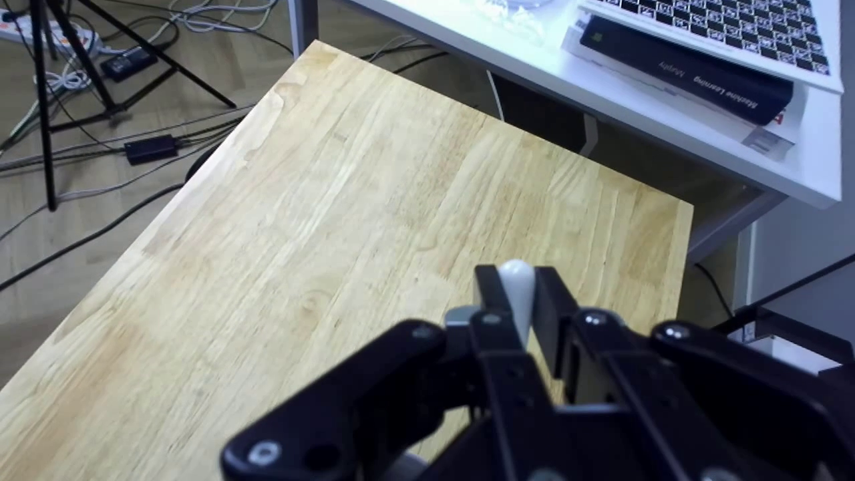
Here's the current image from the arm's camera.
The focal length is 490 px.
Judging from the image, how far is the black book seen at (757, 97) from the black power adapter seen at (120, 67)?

about 151.9 centimeters

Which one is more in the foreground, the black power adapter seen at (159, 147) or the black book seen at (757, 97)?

the black book

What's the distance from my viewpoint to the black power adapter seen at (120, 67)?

about 137.4 centimeters

